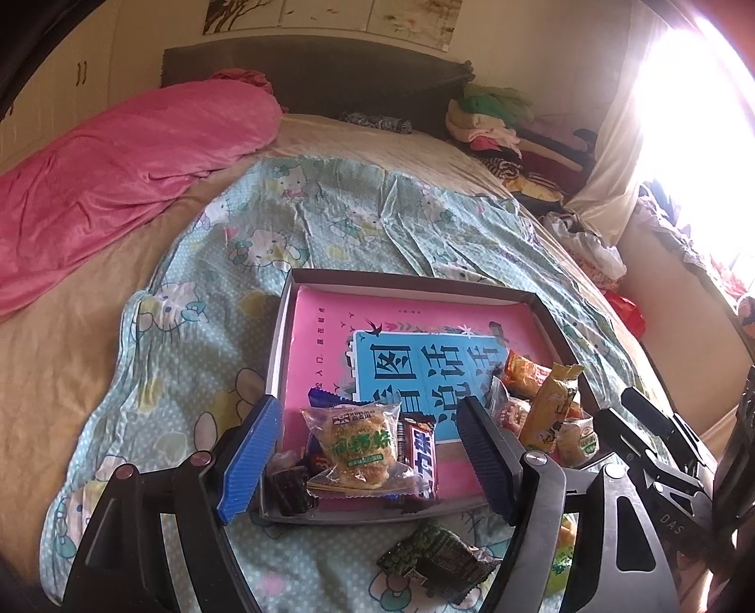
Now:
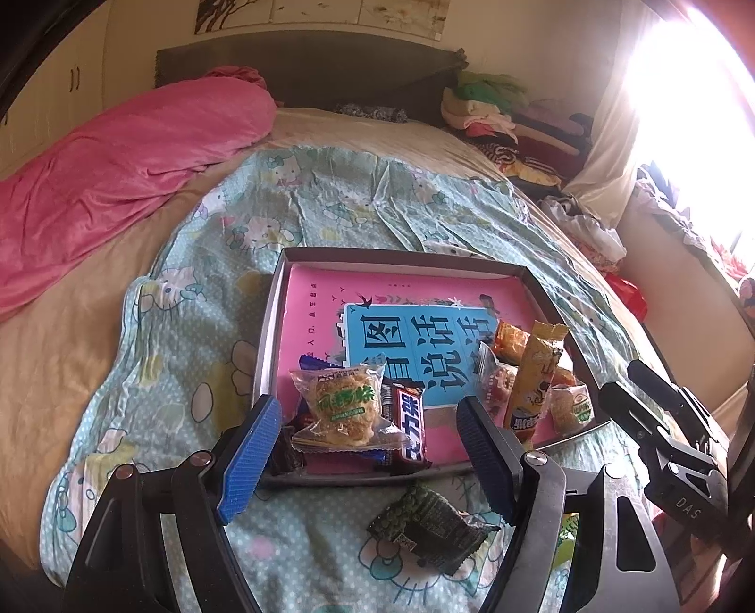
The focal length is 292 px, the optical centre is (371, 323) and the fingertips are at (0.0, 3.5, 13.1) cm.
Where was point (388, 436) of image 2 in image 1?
[404, 480]
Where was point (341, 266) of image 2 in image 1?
[350, 289]
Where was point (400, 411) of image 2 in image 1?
[413, 449]
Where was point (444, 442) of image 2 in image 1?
[455, 478]
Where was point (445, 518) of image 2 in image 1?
[456, 555]
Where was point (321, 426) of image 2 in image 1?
[337, 471]
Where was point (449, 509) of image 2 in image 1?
[461, 546]
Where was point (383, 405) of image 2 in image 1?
[397, 445]
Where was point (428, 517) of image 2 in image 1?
[440, 554]
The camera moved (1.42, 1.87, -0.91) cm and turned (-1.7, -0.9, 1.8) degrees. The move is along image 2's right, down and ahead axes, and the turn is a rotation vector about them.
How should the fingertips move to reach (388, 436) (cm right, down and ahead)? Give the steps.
In image 1: (404, 480)
Lens distortion: too large to triangulate
Estimated depth: about 16.4 cm
Right of the camera: about 1.0 cm
Down from the camera: about 6.7 cm
From the fingertips = (right, down, depth) - fingertips = (1.0, 6.7, 16.4) - (0.0, 3.5, 13.1) = (1.0, 3.2, 3.3) cm
Between the fingers? no
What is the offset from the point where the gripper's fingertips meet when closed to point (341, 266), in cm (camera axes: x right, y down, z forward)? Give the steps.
In image 1: (350, 289)
Lens distortion: too large to triangulate
Estimated depth: about 31.4 cm
Right of the camera = (x - centre x) * depth / focal length = (341 - 371) * 31.4 / 292 = -3.2 cm
Down from the camera = (y - centre y) * depth / focal length = (266 - 323) * 31.4 / 292 = -6.1 cm
From the fingertips = (right, down, depth) - fingertips = (-3.2, -6.1, 31.4) - (0.0, 3.5, 13.1) = (-3.2, -9.6, 18.3) cm
Between the fingers? no
